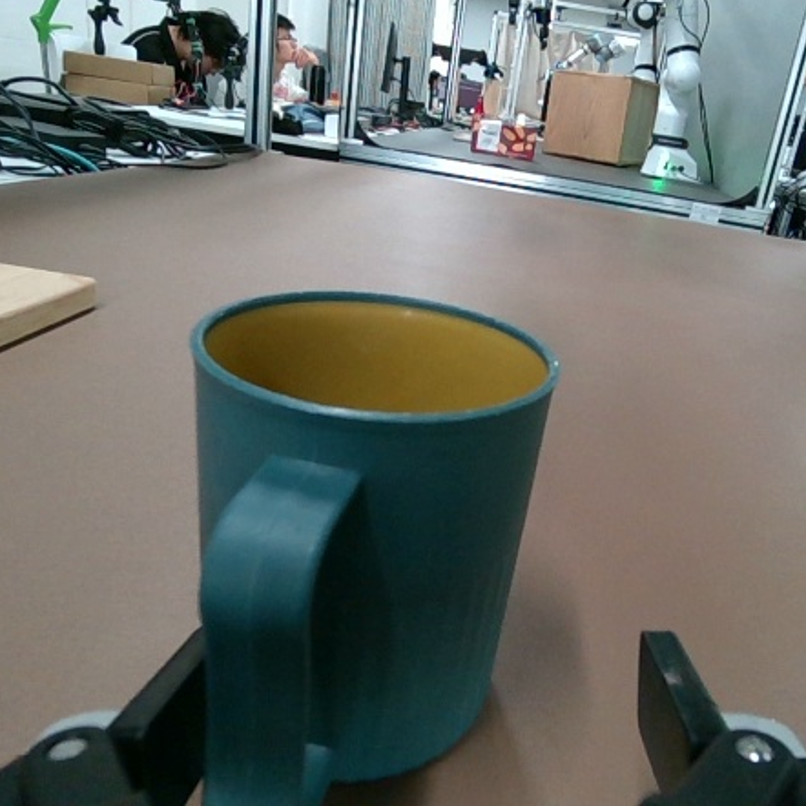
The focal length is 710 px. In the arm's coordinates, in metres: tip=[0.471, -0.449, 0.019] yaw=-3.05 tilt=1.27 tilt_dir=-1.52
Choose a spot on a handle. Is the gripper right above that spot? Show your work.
Handle: at (270, 615)
Where the gripper would land: (425, 742)
Gap right in the picture ≈ -0.028 m
Gap up in the picture ≈ -0.044 m, after correcting for the viewing angle (in raw pixels, the point is above the landing spot)
Picture right, in the arm's axes = (cos(yaw), sin(yaw)) = (cos(-3.05), sin(-3.05)) = (-0.996, -0.091)
Picture up, in the arm's axes = (-sin(yaw), cos(yaw)) = (0.091, -0.996)
Move = gap right * picture right + gap up * picture up = -0.028 * (-0.996, -0.091) + (-0.044) * (0.091, -0.996) = (0.024, 0.046) m
Goal = tip + move = (0.471, -0.449) + (0.024, 0.046) = (0.495, -0.403) m
Length of the move = sqrt(0.024^2 + 0.046^2) = 0.052 m
Lined up (within 0.02 m)? 0.052 >= 0.02, so no
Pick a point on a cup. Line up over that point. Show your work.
Cup: at (374, 526)
Where the gripper would land: (425, 742)
Gap right in the picture ≈ -0.016 m
Gap up in the picture ≈ -0.018 m, after correcting for the viewing angle (in raw pixels, the point is above the landing spot)
Picture right, in the arm's axes = (cos(yaw), sin(yaw)) = (cos(-3.05), sin(-3.05)) = (-0.996, -0.091)
Picture up, in the arm's axes = (-sin(yaw), cos(yaw)) = (0.091, -0.996)
Move = gap right * picture right + gap up * picture up = -0.016 * (-0.996, -0.091) + (-0.018) * (0.091, -0.996) = (0.014, 0.019) m
Goal = tip + move = (0.471, -0.449) + (0.014, 0.019) = (0.485, -0.430) m
Length of the move = sqrt(0.014^2 + 0.019^2) = 0.024 m
Lined up already (within 0.02 m)? 0.024 >= 0.02, so no
